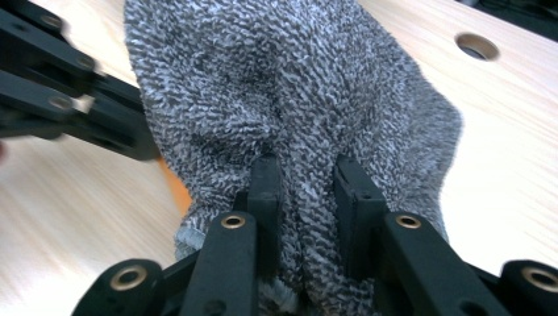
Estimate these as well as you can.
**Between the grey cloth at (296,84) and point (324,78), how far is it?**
0.009 m

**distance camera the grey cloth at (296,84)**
0.087 m

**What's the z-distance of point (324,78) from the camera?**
0.089 m

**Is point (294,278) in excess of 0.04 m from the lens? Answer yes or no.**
yes

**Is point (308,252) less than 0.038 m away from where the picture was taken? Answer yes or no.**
no

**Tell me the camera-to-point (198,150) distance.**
0.089 m

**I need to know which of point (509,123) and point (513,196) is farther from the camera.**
point (509,123)

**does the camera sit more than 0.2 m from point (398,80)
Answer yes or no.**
no

